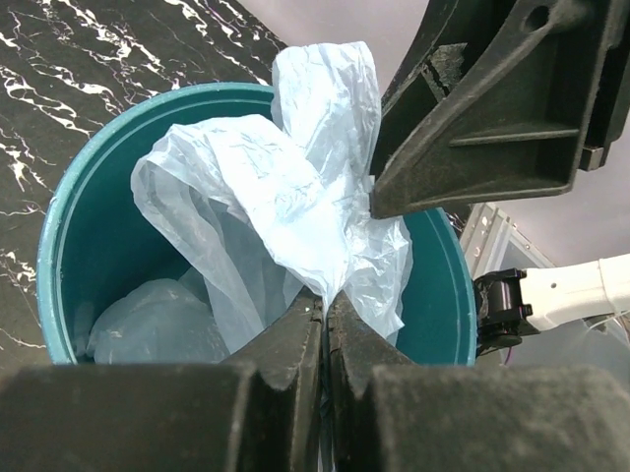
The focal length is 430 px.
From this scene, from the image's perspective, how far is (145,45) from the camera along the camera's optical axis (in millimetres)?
595

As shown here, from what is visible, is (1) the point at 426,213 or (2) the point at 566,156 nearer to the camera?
(2) the point at 566,156

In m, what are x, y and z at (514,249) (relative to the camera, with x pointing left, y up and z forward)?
(-0.367, -0.025, 0.767)

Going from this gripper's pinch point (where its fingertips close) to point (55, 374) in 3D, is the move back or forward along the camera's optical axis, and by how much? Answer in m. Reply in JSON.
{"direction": "back", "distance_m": 0.115}

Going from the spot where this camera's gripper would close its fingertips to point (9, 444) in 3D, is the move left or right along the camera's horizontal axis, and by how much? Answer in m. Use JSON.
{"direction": "left", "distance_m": 0.025}

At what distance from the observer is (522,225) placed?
0.79 m

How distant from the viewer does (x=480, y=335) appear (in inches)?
20.87

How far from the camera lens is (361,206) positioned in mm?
157

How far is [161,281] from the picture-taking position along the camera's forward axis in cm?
40.2

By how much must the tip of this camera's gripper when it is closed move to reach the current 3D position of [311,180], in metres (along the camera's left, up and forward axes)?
(0.004, 0.037, -0.009)

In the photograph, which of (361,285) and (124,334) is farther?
(124,334)

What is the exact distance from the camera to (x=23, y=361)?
1.267 ft

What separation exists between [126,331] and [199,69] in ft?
1.46

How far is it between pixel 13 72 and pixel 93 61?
3.51 inches

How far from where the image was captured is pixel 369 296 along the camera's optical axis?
0.16 metres

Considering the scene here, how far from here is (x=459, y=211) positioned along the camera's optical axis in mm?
755

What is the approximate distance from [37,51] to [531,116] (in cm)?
58.1

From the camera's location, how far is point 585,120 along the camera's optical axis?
14.9 cm

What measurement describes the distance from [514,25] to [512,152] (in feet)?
0.15

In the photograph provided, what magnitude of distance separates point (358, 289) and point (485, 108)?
7.9 cm

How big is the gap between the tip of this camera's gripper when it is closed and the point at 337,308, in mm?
36

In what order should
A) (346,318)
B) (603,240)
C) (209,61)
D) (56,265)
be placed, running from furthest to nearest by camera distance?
(603,240) → (209,61) → (56,265) → (346,318)

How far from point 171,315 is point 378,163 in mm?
233

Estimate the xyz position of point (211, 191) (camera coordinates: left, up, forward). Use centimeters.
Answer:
(3.3, 1.4, 13.7)

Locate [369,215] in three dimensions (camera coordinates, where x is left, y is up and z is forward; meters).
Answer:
(-0.020, 0.007, 0.155)

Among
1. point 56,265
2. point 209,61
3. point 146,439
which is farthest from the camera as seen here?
point 209,61

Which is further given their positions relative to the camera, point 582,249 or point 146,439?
point 582,249
